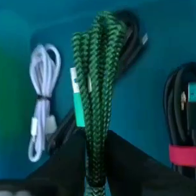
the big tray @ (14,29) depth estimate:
197 mm
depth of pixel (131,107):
198 mm
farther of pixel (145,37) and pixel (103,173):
pixel (145,37)
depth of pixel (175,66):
186 mm
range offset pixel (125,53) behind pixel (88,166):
92 mm
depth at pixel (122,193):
77 mm
